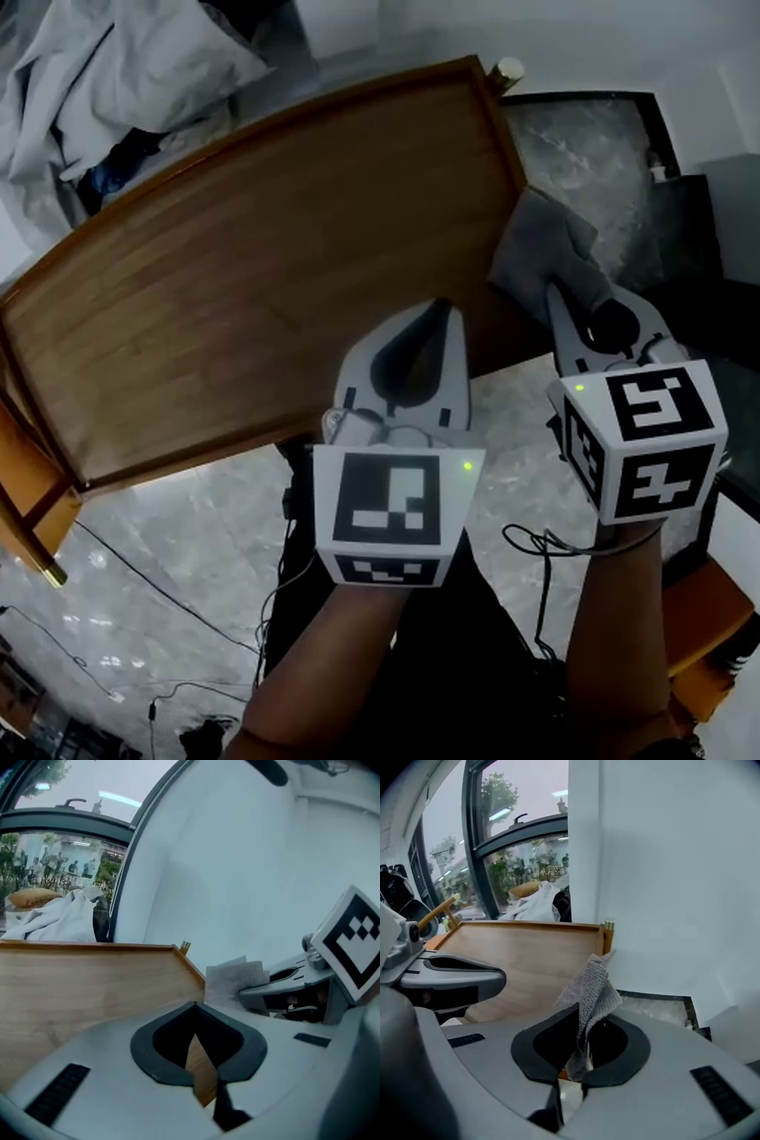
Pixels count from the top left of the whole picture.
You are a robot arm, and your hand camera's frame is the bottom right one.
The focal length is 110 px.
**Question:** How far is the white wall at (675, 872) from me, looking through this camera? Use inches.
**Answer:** 8.7 inches

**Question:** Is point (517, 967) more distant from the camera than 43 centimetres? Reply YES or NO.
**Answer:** NO

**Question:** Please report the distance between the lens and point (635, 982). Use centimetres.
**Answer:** 61.7 centimetres

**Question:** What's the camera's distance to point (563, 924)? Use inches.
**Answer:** 11.4 inches

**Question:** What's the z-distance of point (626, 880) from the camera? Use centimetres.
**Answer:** 30.7 centimetres

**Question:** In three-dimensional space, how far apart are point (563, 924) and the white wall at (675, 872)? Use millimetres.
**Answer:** 404 millimetres

